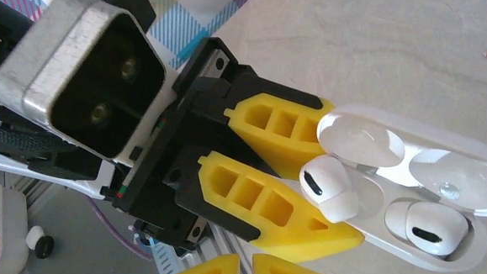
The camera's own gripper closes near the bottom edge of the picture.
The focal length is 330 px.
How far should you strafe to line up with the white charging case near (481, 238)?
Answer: right 7.1cm
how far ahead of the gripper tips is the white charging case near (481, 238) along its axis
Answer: about 0.8cm
